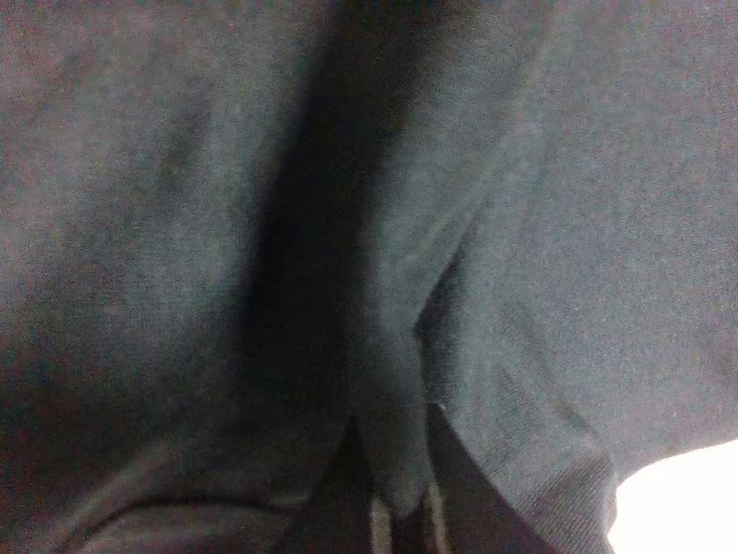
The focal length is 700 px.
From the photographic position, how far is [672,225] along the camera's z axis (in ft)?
0.469

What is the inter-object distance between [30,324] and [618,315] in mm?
109

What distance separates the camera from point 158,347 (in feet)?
0.334

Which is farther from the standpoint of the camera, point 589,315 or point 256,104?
point 589,315

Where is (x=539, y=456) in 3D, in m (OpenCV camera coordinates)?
(0.035, 0.037, 0.148)

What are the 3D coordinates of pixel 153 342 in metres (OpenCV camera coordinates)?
(-0.031, 0.009, 0.101)

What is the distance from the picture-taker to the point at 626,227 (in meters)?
0.140

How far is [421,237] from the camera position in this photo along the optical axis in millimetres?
116

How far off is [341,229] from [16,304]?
4.7 centimetres

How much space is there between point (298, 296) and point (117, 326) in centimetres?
2.8

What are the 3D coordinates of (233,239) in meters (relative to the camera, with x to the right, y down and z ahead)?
(-0.020, -0.006, 0.103)

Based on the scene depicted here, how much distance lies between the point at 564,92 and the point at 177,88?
68mm

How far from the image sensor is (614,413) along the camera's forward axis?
155 mm

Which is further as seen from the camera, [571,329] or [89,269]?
[571,329]

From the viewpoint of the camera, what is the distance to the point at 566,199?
0.135 meters

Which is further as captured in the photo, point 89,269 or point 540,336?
point 540,336

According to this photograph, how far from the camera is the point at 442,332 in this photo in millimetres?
124

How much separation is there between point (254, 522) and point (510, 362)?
5.6cm

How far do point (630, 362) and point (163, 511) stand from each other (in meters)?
0.099

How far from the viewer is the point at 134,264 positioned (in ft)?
0.317

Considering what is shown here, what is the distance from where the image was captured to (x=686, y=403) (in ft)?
0.532
